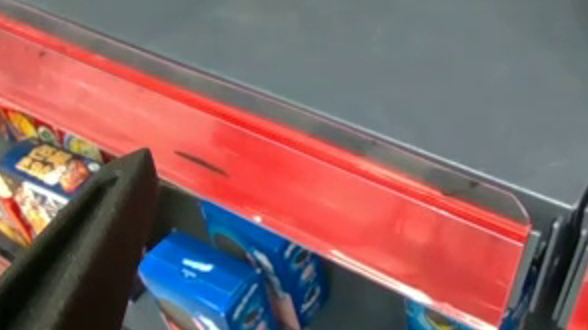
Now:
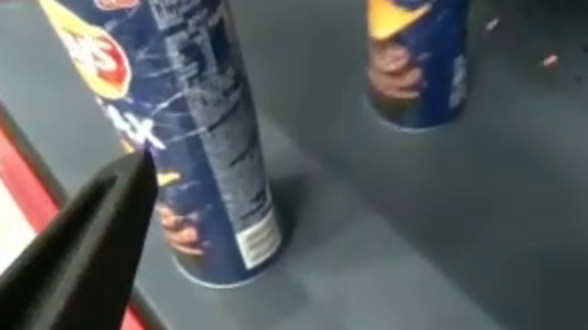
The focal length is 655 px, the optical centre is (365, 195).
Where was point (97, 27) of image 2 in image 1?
out of view
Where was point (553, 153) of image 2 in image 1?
out of view
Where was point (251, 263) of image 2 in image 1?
out of view
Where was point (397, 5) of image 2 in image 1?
out of view
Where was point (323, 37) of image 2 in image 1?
out of view
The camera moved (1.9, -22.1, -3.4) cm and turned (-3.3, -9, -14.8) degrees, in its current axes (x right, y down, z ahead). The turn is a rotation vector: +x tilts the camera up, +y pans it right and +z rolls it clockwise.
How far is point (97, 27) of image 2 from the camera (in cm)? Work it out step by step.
Match in image 1: out of view, so can't triangulate
Depth by eye ≈ 21.8 cm
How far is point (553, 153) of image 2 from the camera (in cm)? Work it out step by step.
Match in image 1: out of view, so can't triangulate
Depth by eye ≈ 42.5 cm
